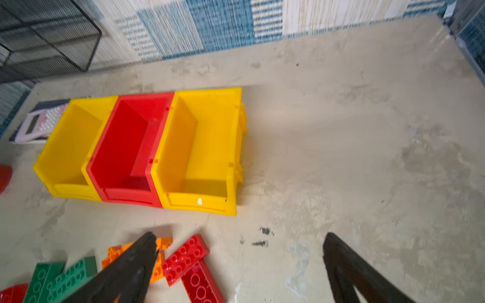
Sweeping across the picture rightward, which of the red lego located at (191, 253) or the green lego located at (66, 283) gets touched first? The green lego
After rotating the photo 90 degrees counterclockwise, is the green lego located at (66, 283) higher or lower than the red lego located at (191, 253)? Lower
